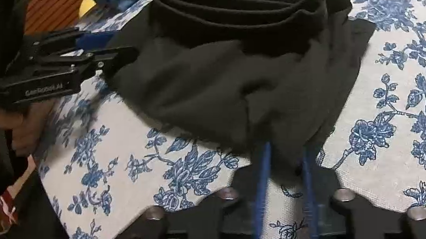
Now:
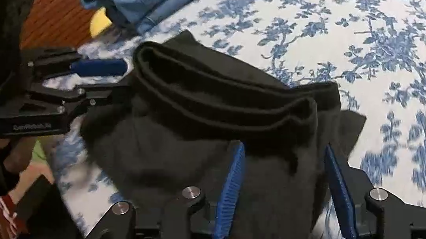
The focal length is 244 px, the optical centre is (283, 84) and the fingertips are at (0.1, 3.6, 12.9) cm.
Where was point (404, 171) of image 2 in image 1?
[402, 142]
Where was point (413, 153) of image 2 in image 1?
[413, 121]
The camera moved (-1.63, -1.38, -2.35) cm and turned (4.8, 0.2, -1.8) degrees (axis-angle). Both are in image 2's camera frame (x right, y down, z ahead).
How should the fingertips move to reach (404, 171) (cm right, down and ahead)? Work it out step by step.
Match in image 1: (402, 142)
Lens distortion: too large to triangulate
Depth by eye ≈ 14.7 cm
Right of the camera ≈ 8.4 cm
Down from the camera ≈ 6.1 cm
Offset = (right, down, depth) − fingertips = (8.4, 6.1, 14.7) − (0.1, 3.6, 12.9) = (8.3, 2.5, 1.8) cm
Between the fingers? no
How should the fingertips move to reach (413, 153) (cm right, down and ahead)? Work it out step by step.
Match in image 1: (413, 121)
Lens distortion: too large to triangulate
Depth by eye ≈ 15.5 cm
Right of the camera ≈ 9.5 cm
Down from the camera ≈ 5.1 cm
Offset = (right, down, depth) − fingertips = (9.5, 5.1, 15.5) − (0.1, 3.6, 12.9) = (9.4, 1.5, 2.6) cm
Between the fingers? no
